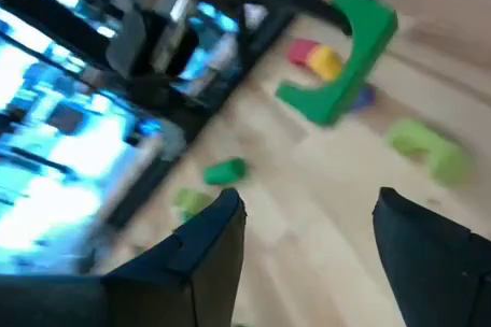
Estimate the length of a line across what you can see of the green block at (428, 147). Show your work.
Physical size ~ 6.9 cm
Edges: (395, 123), (465, 175)
Size in pixels = sqrt((465 - 395)**2 + (175 - 123)**2) = 87 px
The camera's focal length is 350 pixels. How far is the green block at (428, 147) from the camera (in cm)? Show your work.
Distance = focal length * physical size / size in pixels = 350 * 6.9 / 87 = 27.8 cm
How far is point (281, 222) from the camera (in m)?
0.388
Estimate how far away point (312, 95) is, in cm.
16.5
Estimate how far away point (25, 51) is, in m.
3.405
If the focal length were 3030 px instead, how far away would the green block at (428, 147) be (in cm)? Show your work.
Distance = focal length * physical size / size in pixels = 3030 * 6.9 / 87 = 240.3 cm
